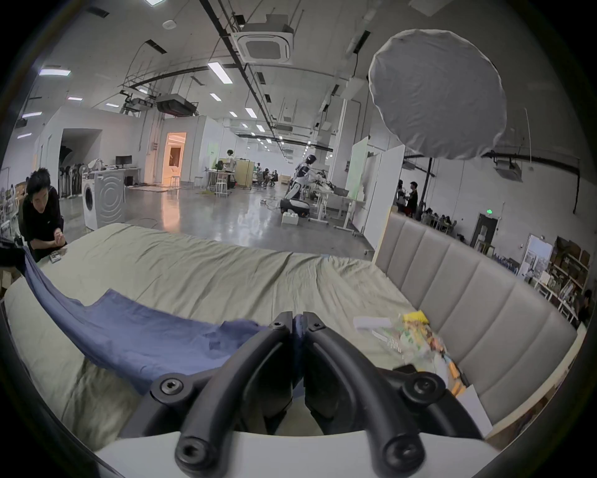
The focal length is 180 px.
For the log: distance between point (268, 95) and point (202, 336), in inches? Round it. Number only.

331

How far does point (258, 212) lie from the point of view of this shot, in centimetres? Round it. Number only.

399

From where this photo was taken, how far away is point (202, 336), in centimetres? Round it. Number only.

38

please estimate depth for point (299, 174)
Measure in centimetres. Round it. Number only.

390

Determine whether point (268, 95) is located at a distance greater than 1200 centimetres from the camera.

No.

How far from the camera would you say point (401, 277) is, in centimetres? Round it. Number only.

78

